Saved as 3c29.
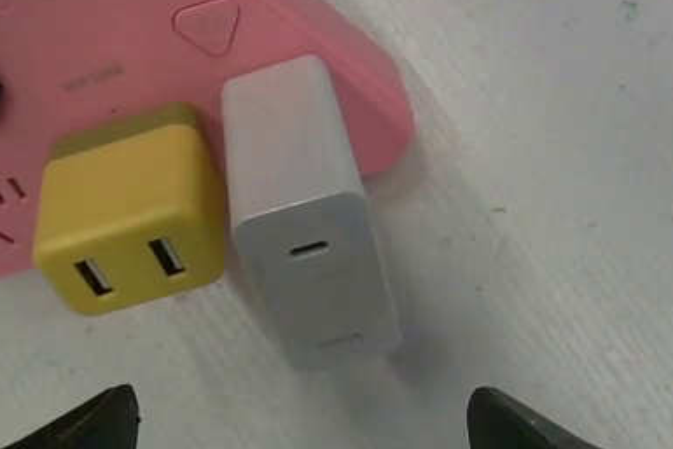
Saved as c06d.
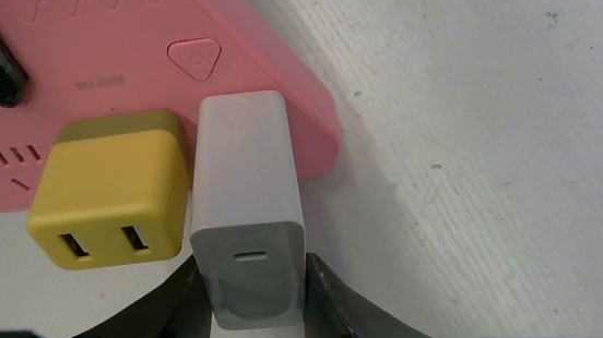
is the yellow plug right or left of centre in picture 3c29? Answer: left
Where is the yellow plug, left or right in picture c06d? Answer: left
